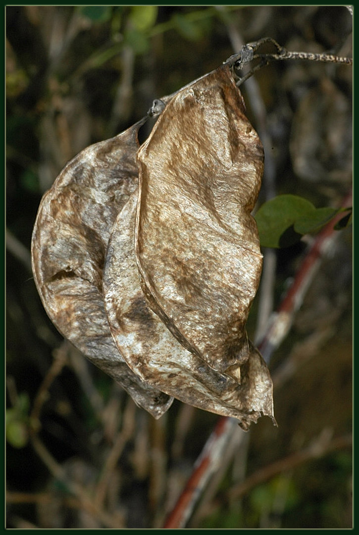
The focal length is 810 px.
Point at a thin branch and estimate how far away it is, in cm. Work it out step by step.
Position in the image: (268, 350)
Opposite edges: (172, 527), (348, 195)
Apparent span = sqrt((348 - 172)^2 + (527 - 195)^2) = 376 px
Physical span ≈ 8.8 cm
Depth = focal length * physical span / apparent span = 810 * 8.8 / 376 = 19.0 cm
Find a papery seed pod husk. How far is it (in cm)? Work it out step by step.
Position in the image: (202, 219)
Opposite edges: (200, 80), (204, 360)
Apparent span = sqrt((204 - 200)^2 + (360 - 80)^2) = 280 px
Physical span ≈ 4.4 cm
Depth = focal length * physical span / apparent span = 810 * 4.4 / 280 = 12.7 cm
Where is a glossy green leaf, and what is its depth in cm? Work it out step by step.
Position in the image: (291, 220)
Opposite edges: (258, 226), (347, 218)
Apparent span = sqrt((347 - 258)^2 + (226 - 218)^2) = 89 px
Physical span ≈ 1.6 cm
Depth = focal length * physical span / apparent span = 810 * 1.6 / 89 = 14.6 cm
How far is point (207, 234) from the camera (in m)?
0.128
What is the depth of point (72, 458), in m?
0.273
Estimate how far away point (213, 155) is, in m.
0.136
